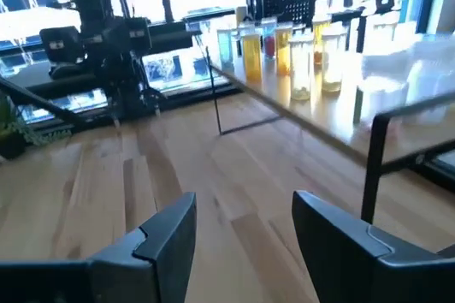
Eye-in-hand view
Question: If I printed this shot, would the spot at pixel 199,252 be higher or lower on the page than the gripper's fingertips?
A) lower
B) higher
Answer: A

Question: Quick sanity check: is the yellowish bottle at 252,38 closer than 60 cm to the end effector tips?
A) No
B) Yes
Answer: B

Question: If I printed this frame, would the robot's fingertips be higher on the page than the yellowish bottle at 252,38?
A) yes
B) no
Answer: B

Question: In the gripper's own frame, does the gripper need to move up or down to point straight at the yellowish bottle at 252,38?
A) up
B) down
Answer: A

